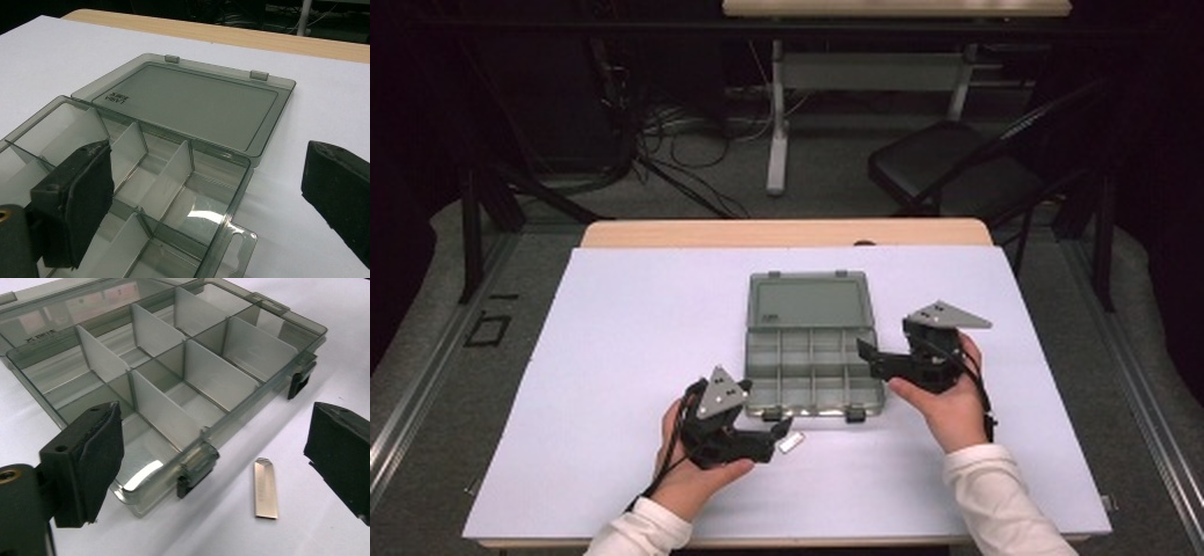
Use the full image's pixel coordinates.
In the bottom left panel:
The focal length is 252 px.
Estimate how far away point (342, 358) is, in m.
0.253
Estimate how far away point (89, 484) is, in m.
0.073
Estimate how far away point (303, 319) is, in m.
0.209
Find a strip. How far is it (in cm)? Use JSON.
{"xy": [266, 489], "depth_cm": 15.4}
